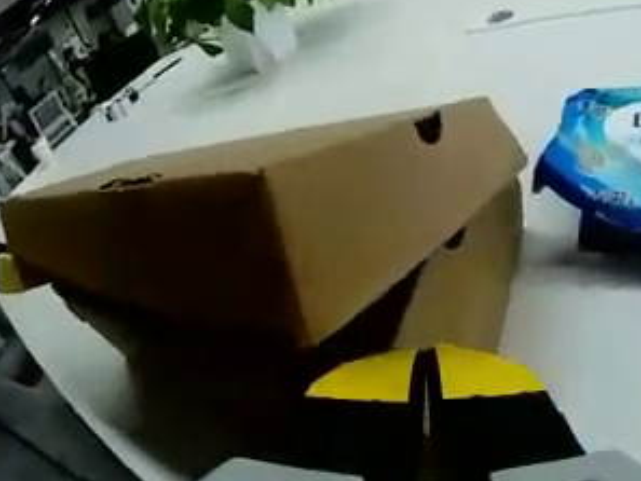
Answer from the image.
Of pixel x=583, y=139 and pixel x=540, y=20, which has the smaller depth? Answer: pixel x=583, y=139
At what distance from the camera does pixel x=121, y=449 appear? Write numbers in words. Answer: twenty-eight centimetres
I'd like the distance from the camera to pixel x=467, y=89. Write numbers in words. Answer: forty centimetres
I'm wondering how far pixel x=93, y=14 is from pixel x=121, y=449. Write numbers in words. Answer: six hundred seventy-two centimetres
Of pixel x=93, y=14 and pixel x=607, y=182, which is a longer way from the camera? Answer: pixel x=93, y=14
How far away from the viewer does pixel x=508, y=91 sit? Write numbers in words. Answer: thirty-six centimetres
